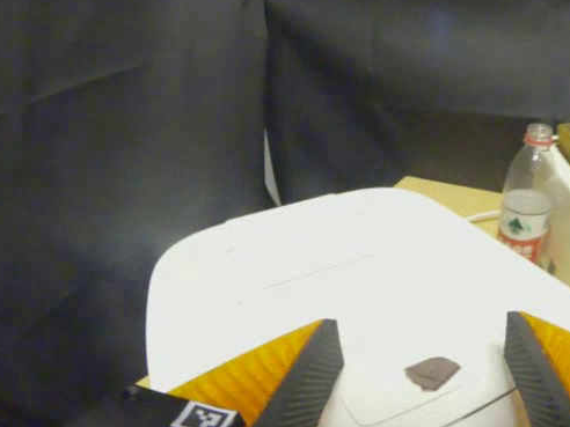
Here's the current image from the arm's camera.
relative depth pixel (163, 166) wrt pixel (452, 87): 194 mm.
depth of pixel (554, 256): 386 mm.
distance from camera to pixel (256, 360): 128 mm.
distance pixel (169, 229) to pixel (452, 87): 690 mm.
range pixel (210, 115) to pixel (256, 360): 769 mm.
range pixel (554, 256) to pixel (209, 76): 776 mm.
pixel (210, 115) distance from lens: 815 mm.
